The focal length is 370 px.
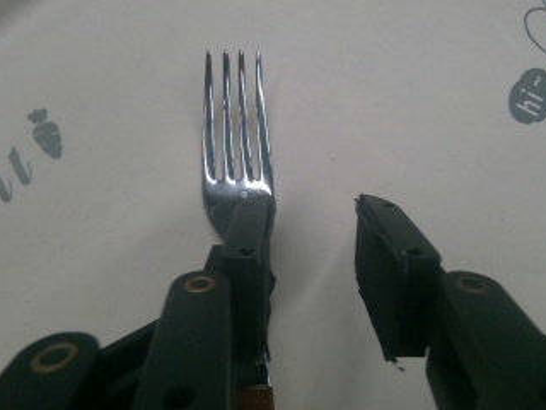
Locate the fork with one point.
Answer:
(239, 197)

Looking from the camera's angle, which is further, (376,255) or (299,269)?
(299,269)

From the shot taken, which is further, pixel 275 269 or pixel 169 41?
pixel 169 41

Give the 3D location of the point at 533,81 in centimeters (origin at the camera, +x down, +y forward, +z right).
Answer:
(-5.4, 15.9, 11.4)

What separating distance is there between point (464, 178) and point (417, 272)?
0.282 feet

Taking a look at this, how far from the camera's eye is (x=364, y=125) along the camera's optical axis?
0.14 m

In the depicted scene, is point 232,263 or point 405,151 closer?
point 232,263

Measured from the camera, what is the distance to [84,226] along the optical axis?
0.395 feet

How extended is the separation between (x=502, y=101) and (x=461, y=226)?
0.06 m

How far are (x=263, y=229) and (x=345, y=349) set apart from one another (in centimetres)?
5.8

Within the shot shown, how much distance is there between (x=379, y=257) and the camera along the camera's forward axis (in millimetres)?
85

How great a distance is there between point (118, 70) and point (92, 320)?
8.9cm

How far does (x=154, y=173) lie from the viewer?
0.13 m

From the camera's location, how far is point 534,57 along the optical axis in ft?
0.54

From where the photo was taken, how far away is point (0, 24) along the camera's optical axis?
0.14 meters

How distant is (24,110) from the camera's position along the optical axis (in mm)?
129

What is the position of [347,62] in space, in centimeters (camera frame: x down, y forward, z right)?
(-5.8, 15.1, 3.0)

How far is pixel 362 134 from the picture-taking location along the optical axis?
0.14 m
